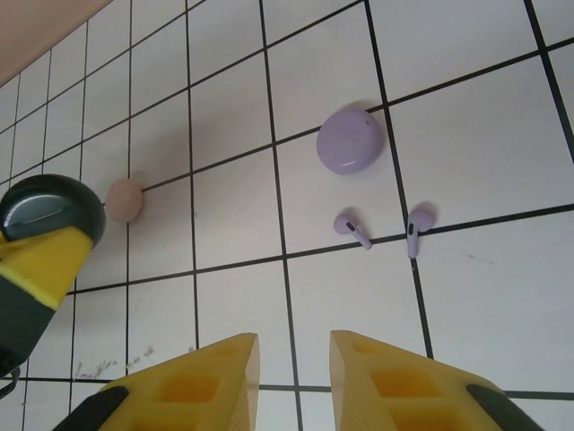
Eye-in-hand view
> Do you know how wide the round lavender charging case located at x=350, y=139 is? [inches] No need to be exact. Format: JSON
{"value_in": 2}
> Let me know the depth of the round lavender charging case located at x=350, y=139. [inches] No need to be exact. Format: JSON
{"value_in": 10}
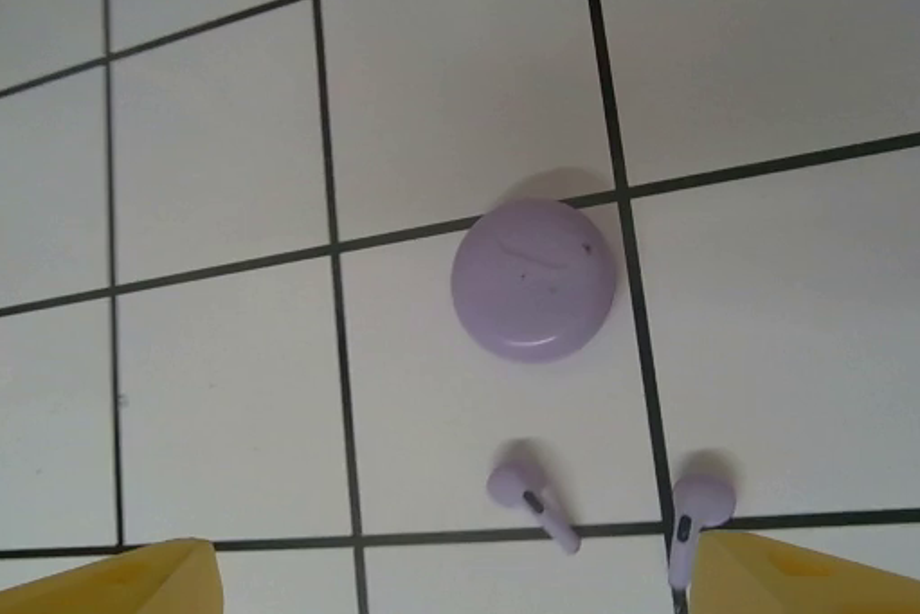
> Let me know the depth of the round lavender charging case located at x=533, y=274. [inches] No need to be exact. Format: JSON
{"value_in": 8}
